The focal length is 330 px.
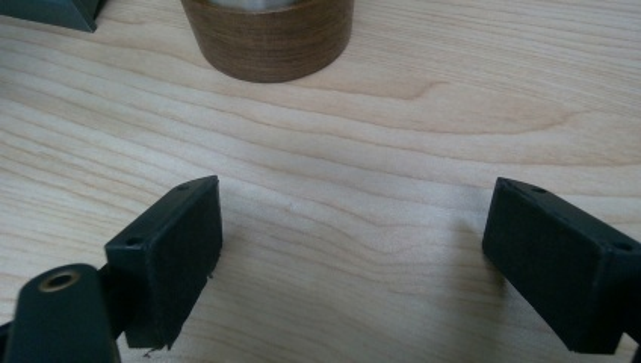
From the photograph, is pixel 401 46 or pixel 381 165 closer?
pixel 381 165

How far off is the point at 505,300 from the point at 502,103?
75 millimetres

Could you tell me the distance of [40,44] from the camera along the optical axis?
0.146 metres

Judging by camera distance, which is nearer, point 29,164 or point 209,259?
point 209,259

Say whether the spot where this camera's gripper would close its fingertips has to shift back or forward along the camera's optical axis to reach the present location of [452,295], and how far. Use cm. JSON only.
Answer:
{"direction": "back", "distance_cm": 1.8}

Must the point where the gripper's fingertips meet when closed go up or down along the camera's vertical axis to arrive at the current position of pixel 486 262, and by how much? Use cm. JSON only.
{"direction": "down", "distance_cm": 1.8}

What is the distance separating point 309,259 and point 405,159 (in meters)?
0.049

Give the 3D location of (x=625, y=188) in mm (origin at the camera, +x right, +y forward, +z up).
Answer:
(103, 110, -2)

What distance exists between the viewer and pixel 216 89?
13.2 cm

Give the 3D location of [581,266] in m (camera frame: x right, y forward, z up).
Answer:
(0.048, 0.060, -0.016)

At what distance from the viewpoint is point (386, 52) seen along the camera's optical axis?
0.462 feet

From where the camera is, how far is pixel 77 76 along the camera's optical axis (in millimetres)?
136

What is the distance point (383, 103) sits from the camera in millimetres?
128

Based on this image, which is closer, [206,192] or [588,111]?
[206,192]

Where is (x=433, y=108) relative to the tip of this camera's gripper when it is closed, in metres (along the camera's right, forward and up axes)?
(0.035, 0.014, 0.035)

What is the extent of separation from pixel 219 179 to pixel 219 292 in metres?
0.038

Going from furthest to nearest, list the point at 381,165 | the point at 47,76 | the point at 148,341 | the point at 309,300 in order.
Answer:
the point at 47,76
the point at 381,165
the point at 309,300
the point at 148,341

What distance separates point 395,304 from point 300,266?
3.0cm

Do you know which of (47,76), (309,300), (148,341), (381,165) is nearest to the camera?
(148,341)

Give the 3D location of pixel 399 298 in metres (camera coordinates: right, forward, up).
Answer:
(0.023, 0.095, -0.034)

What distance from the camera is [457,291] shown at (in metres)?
0.095

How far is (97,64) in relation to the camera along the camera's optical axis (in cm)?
14.0

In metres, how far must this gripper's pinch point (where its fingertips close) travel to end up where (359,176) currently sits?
0.009

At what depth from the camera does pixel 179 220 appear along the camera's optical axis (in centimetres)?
6.7

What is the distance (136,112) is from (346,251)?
9.7cm

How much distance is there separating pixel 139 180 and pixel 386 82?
3.92 inches

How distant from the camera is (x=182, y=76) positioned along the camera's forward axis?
0.136 metres
